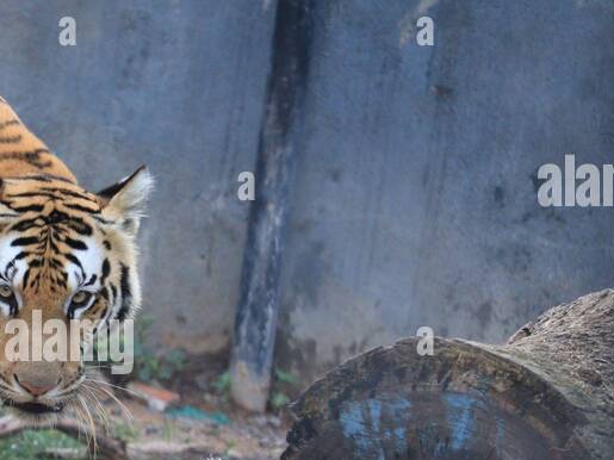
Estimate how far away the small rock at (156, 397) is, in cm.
1706.2
